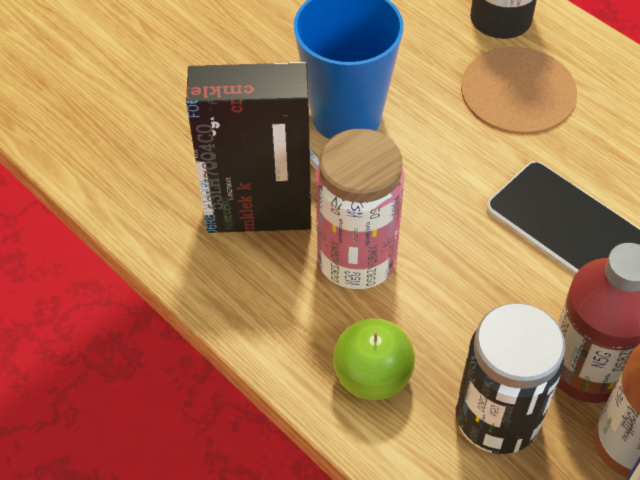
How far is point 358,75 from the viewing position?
851 millimetres

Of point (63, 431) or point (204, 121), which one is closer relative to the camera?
point (204, 121)

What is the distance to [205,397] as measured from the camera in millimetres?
1532

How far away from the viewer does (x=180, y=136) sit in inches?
37.10

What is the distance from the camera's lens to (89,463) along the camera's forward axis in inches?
58.07

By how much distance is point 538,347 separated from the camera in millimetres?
686

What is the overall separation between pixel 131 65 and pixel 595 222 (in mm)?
445

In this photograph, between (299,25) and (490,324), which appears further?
(299,25)

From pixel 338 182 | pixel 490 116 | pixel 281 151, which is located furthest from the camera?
pixel 490 116

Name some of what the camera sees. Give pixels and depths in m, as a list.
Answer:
- box (251, 145): 0.791 m
- phone (559, 217): 0.878 m

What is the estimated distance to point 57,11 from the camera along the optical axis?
1035mm

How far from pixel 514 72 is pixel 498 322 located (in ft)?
1.168

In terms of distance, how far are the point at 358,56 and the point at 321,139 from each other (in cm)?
8.0

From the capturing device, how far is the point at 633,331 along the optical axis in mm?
709

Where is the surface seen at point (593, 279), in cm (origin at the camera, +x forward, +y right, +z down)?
(71.6, 18.4, 2.7)

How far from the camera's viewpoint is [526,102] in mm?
957

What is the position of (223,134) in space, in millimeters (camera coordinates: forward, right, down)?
(780, -71, -77)

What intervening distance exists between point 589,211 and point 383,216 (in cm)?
21.0
